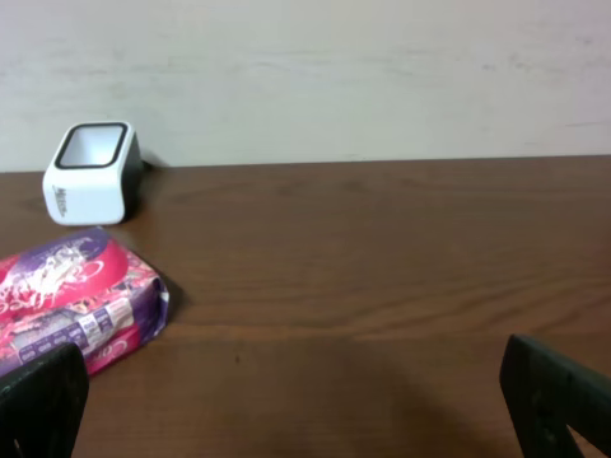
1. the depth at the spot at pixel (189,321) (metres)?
0.333 m.
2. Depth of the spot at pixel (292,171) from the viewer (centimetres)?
57.7 cm.
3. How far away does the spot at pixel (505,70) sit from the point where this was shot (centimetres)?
53.2 cm.
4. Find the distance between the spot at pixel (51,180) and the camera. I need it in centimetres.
42.7 cm.
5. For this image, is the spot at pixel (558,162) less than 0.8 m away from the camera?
Yes.
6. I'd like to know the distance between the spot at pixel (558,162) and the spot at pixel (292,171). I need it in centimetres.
37.3 cm.
